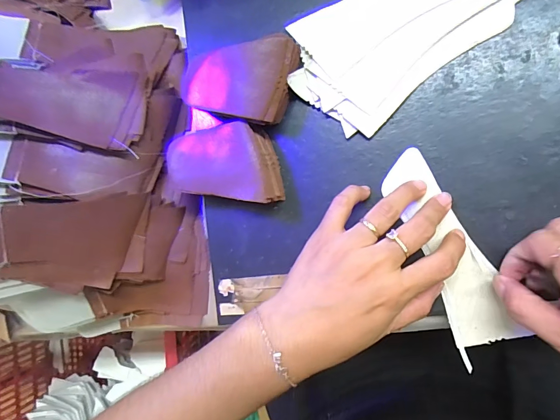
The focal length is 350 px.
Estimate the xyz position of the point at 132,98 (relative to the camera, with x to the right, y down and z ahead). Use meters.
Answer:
(-0.116, -0.089, 0.296)

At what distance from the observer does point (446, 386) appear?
35.5cm

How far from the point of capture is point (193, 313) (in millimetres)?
336

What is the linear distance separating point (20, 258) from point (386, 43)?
30.8 cm

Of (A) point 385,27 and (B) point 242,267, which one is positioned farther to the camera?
(B) point 242,267

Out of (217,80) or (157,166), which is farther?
(157,166)

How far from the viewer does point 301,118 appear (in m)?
0.283

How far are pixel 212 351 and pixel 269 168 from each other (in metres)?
0.138

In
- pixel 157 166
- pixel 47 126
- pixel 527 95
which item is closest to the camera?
pixel 527 95

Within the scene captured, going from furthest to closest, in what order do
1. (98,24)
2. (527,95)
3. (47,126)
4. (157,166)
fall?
(98,24)
(157,166)
(47,126)
(527,95)

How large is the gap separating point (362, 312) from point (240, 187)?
12.8 cm

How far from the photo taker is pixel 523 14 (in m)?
0.237

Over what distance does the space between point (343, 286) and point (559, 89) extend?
20.6cm

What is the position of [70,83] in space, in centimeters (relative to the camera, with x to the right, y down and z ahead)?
(-15.6, -9.5, 28.3)

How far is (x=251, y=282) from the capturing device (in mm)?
295

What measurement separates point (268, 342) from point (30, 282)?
0.194m

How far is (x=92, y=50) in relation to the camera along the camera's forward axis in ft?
0.973

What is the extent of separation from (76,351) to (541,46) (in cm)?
94.5

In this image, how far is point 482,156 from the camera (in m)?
0.245

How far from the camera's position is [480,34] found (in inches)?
9.57

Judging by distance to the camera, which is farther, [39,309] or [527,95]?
[39,309]

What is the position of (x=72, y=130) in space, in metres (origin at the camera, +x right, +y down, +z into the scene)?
(-0.153, -0.059, 0.282)

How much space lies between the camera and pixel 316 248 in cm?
23.8
